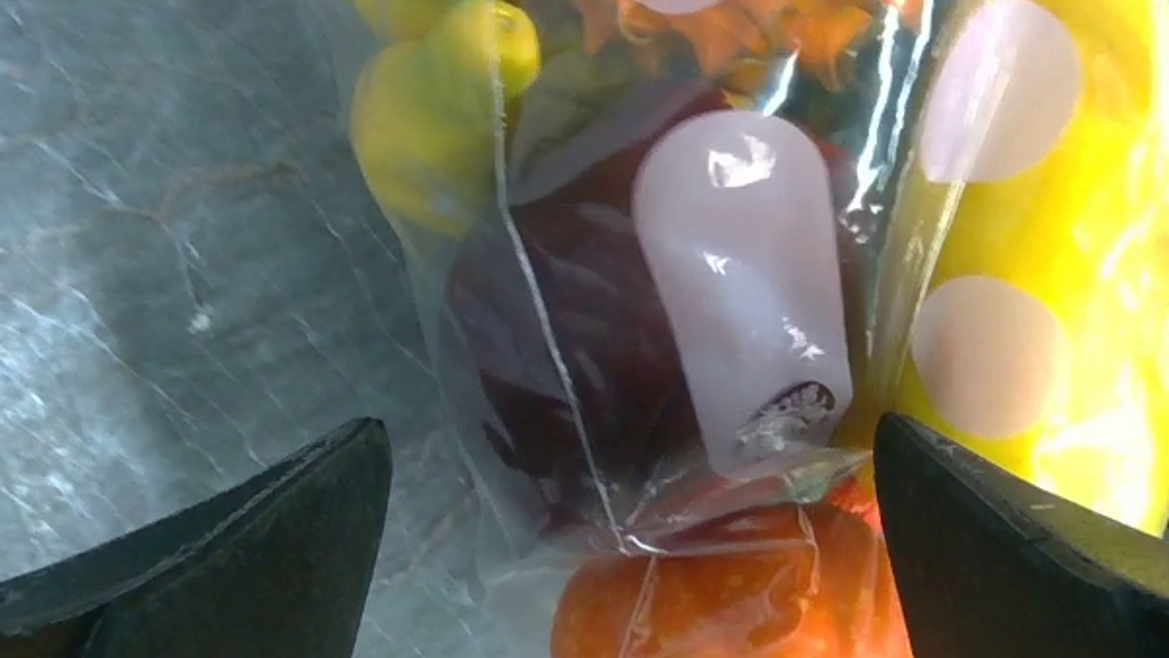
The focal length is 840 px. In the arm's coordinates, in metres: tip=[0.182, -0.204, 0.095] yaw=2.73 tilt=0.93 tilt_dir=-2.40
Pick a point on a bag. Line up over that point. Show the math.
Bag: at (790, 131)
Where the gripper would land: (629, 438)
Gap right in the picture ≈ 0.009 m
Gap up in the picture ≈ 0.050 m
Picture right, in the arm's axes = (cos(yaw), sin(yaw)) = (cos(2.73), sin(2.73)) = (-0.916, 0.400)
Picture up, in the arm's axes = (-sin(yaw), cos(yaw)) = (-0.400, -0.916)
Move = gap right * picture right + gap up * picture up = 0.009 * (-0.916, 0.400) + 0.050 * (-0.400, -0.916) = (-0.028, -0.042) m
Target = tip + move = (0.182, -0.204) + (-0.028, -0.042) = (0.154, -0.246) m
Length of the move = sqrt((-0.028)^2 + (-0.042)^2) = 0.050 m
Lined up before moving (within 0.02 m)? 0.050 >= 0.02, so no
